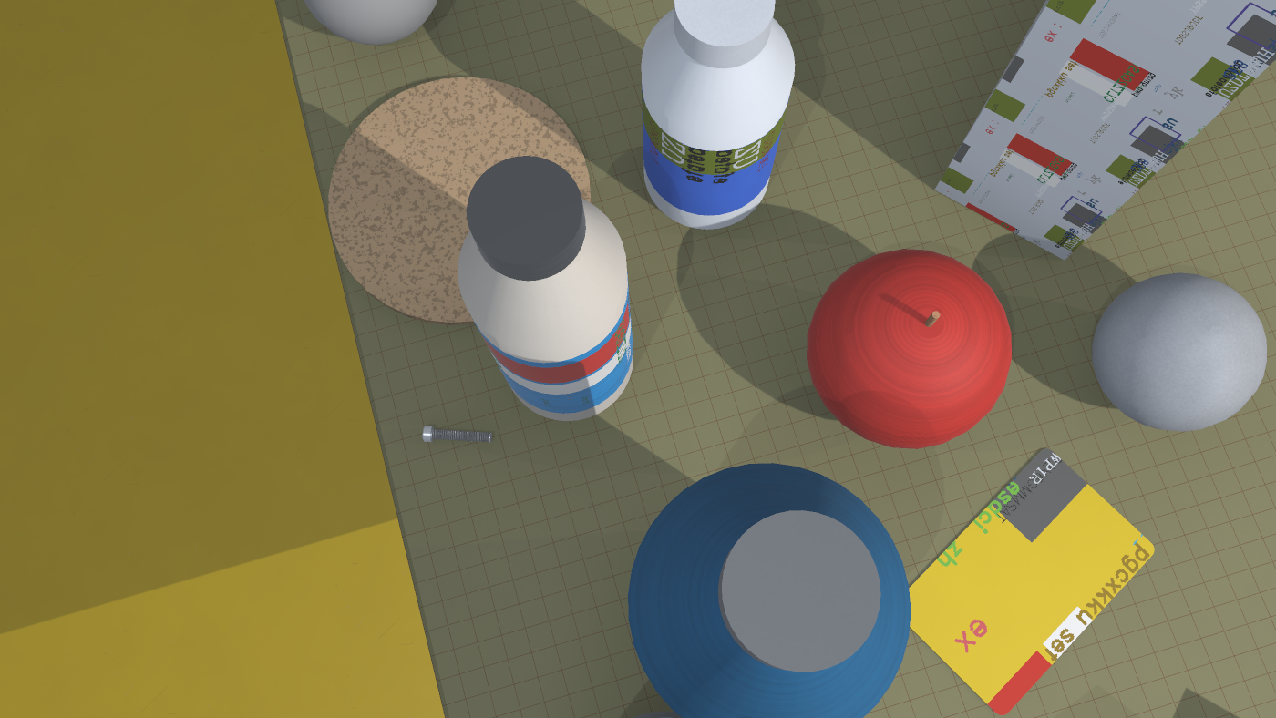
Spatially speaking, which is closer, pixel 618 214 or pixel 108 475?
pixel 618 214

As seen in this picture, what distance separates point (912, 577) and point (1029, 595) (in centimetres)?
4.2

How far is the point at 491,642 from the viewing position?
0.413 meters

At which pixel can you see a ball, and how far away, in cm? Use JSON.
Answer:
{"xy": [1179, 352], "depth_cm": 38.1}

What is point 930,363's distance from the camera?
14.62 inches

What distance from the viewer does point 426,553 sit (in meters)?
0.422

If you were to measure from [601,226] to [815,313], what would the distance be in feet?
0.358

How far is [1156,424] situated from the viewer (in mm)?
401

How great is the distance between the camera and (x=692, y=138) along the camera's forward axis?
37.5cm

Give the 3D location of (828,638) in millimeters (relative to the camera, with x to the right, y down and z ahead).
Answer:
(36, 52, 212)

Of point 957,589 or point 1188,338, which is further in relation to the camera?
point 957,589

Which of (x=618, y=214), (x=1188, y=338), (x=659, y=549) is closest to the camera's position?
(x=659, y=549)

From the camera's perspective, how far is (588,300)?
32.1 cm

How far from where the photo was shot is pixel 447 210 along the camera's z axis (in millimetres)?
451

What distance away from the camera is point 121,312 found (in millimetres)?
1145

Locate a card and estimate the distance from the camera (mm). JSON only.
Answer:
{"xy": [1024, 580], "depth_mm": 415}

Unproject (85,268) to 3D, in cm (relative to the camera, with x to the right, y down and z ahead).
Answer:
(-56.4, -9.3, 115.7)

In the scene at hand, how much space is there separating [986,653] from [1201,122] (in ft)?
0.642

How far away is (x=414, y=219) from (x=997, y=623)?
0.884ft
